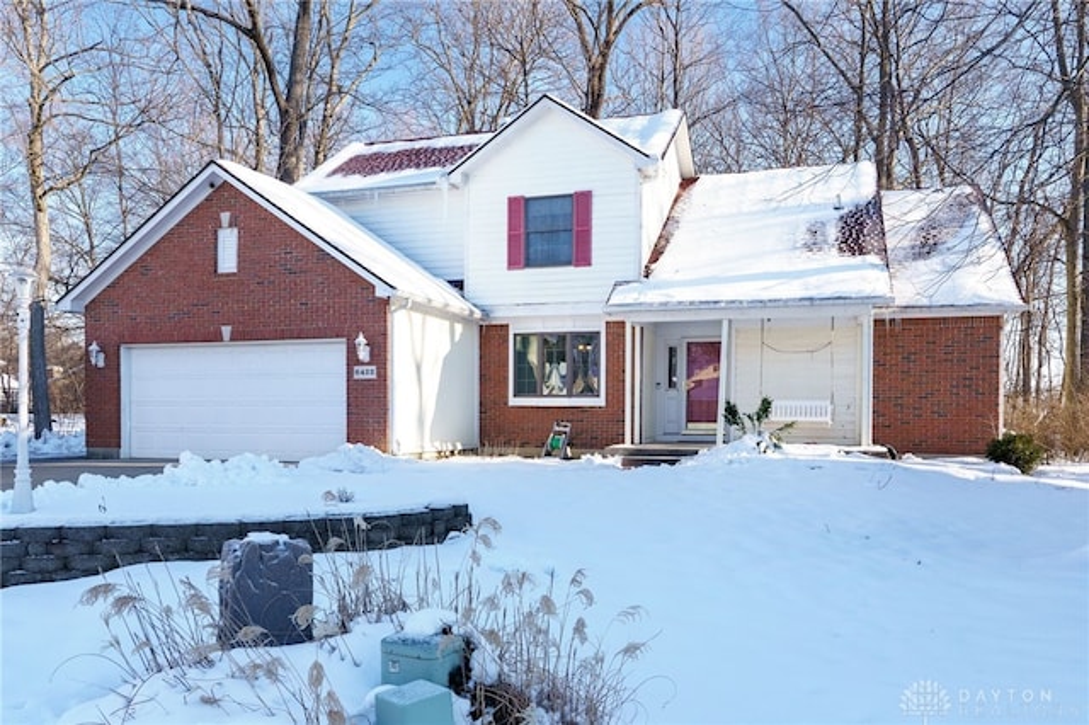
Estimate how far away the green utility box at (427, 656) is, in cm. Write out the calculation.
Edges: (379, 656), (464, 658)
Actual size ≈ 38.3 cm
Size in the image = √((464 - 379)² + (658 - 656)²) = 85 px
Focal length ≈ 760 px
Distance = focal length × actual size / size in the image = 760 × 38.3 / 85 = 342.4 cm
